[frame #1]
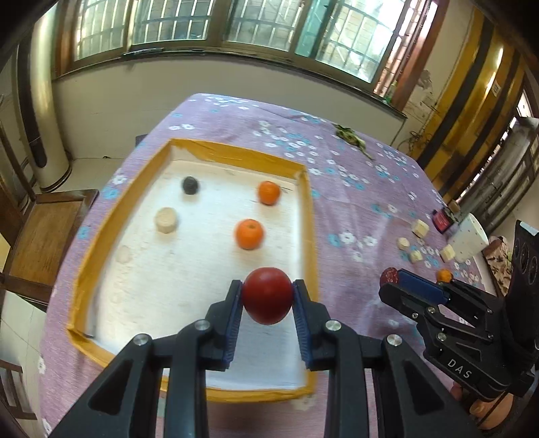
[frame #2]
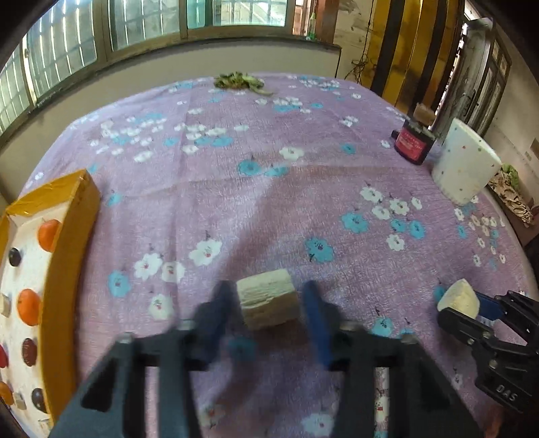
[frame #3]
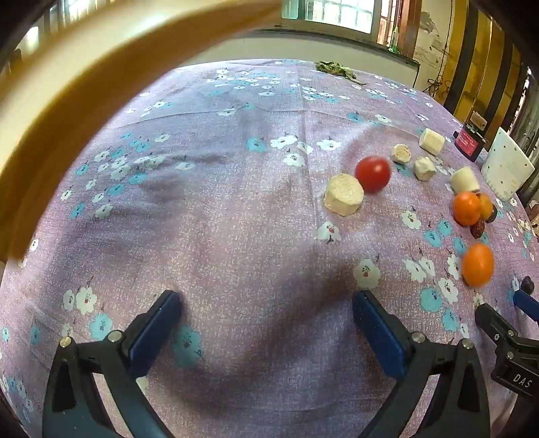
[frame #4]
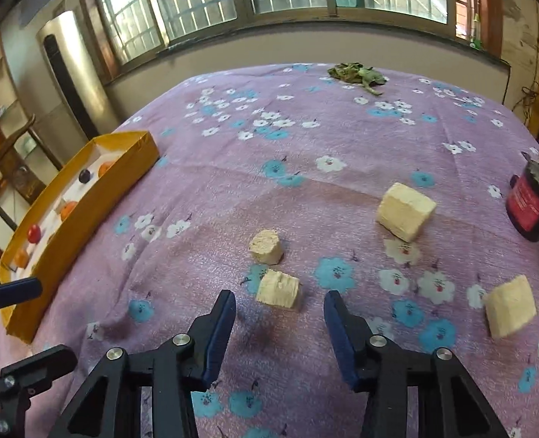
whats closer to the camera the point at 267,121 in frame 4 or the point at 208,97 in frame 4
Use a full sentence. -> Comparing the point at 267,121 in frame 4 with the point at 208,97 in frame 4, the nearer to the camera is the point at 267,121 in frame 4.
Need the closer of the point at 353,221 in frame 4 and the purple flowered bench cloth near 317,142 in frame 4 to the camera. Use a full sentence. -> Depth-wise, of the point at 353,221 in frame 4 and the purple flowered bench cloth near 317,142 in frame 4, the nearer is the point at 353,221 in frame 4.
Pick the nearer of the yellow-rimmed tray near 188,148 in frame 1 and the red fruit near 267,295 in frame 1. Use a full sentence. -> In the depth comparison of the yellow-rimmed tray near 188,148 in frame 1 and the red fruit near 267,295 in frame 1, the closer one is the red fruit.
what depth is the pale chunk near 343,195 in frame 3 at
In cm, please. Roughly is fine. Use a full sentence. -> Relative to the camera, the pale chunk near 343,195 in frame 3 sits at a depth of 14cm.
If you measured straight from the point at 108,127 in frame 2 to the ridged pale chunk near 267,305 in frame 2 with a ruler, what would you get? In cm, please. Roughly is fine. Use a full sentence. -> Measured point to point, the point at 108,127 in frame 2 and the ridged pale chunk near 267,305 in frame 2 are 42cm apart.
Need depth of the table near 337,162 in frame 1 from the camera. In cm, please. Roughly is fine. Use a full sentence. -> Looking through the camera, the table near 337,162 in frame 1 is about 45cm away.
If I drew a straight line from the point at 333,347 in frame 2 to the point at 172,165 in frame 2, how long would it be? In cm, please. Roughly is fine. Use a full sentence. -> Taking depth into account, the point at 333,347 in frame 2 and the point at 172,165 in frame 2 are 22cm apart.
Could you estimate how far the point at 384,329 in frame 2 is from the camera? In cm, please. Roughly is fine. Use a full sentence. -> The point at 384,329 in frame 2 is at a depth of 12cm.
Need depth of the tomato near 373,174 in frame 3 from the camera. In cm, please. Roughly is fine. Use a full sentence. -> Measured from the camera, the tomato near 373,174 in frame 3 is 14cm away.
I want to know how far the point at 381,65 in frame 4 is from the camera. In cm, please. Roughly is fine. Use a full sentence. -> The depth of the point at 381,65 in frame 4 is 84cm.
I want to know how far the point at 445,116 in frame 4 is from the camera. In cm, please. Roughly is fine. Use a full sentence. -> The point at 445,116 in frame 4 lies at roughly 25cm from the camera.
